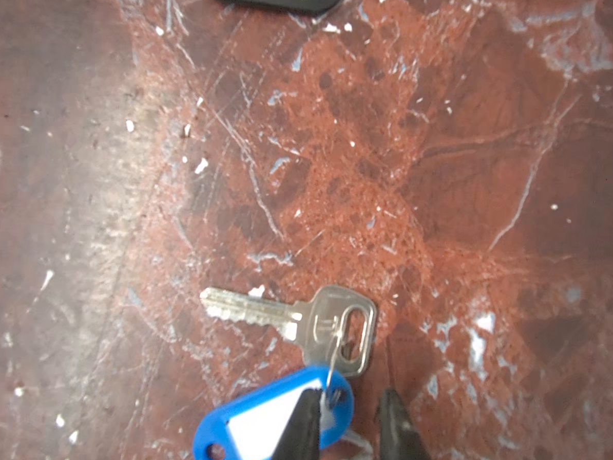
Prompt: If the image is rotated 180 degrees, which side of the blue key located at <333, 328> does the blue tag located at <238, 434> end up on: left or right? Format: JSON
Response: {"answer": "right"}

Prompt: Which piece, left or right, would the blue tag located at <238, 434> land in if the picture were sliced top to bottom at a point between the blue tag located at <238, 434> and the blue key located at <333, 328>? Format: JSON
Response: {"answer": "left"}

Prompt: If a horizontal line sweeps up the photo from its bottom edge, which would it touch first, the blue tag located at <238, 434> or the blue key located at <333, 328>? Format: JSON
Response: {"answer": "the blue tag"}

